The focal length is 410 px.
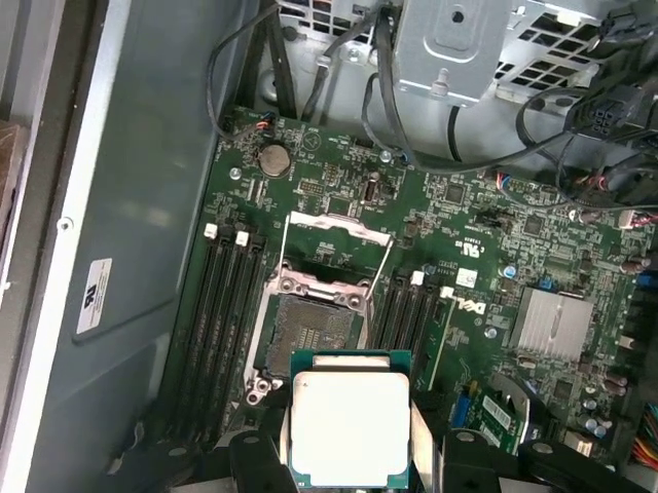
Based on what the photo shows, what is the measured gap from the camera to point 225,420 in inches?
11.13

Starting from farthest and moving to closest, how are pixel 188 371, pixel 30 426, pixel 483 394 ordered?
pixel 188 371 → pixel 483 394 → pixel 30 426

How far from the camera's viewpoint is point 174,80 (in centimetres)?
18.7

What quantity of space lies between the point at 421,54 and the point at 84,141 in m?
0.15

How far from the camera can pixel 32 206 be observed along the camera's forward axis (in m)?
0.12

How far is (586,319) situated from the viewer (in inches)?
10.70

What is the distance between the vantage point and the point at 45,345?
12.7 cm

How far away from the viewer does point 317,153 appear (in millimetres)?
275

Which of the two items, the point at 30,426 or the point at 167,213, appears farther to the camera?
the point at 167,213

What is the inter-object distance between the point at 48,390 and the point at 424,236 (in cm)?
22.3

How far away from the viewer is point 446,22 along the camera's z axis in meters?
0.19

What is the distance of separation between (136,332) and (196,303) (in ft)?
0.19

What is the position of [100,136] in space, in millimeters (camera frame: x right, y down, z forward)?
(-71, -36, 126)

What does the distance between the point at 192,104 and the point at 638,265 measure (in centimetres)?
30.4

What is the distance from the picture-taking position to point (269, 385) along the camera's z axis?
27.6cm

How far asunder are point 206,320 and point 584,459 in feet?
0.75

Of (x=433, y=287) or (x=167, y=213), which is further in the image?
(x=433, y=287)

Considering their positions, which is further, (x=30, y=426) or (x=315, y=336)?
(x=315, y=336)

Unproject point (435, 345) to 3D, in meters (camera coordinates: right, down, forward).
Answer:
(0.072, 0.064, 0.276)

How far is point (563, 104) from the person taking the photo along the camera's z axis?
0.29 metres

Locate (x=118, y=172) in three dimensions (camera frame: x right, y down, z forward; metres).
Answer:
(-0.081, -0.031, 0.157)

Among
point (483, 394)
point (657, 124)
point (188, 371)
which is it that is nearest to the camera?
point (657, 124)
